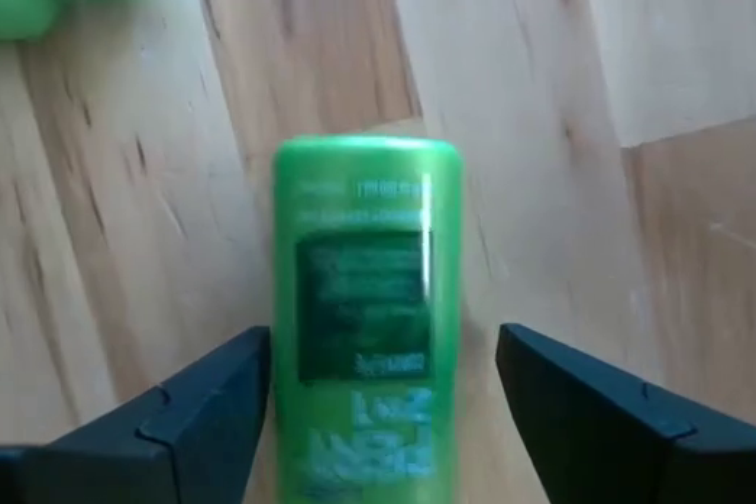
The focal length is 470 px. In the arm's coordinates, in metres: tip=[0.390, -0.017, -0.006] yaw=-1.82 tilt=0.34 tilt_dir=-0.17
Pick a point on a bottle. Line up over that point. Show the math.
Bottle: at (365, 319)
Spot straight below the gripper: (393, 339)
Error right in the picture ≈ -0.007 m
Error up in the picture ≈ 0.007 m
Picture right, in the arm's axes = (cos(yaw), sin(yaw)) = (cos(-1.82), sin(-1.82)) = (-0.247, -0.969)
Picture up, in the arm's axes = (-sin(yaw), cos(yaw)) = (0.969, -0.247)
Move = error right × picture right + error up × picture up = -0.007 × (-0.247, -0.969) + 0.007 × (0.969, -0.247) = (0.009, 0.005) m
Target = tip + move = (0.390, -0.017) + (0.009, 0.005) = (0.399, -0.012) m
Distance to move = √(0.009² + 0.005²) = 0.010 m
Lined up before the move (within 0.02 m)? 0.010 < 0.02, so yes
